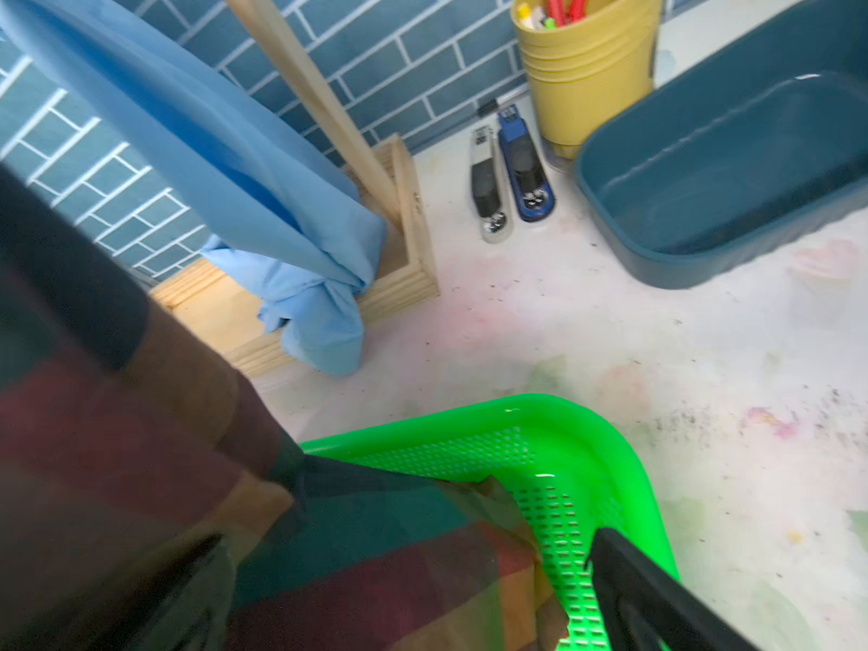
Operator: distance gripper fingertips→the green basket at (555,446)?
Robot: 21.9 cm
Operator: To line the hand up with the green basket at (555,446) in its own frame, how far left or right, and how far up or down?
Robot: right: 11.3 cm, down: 10.6 cm
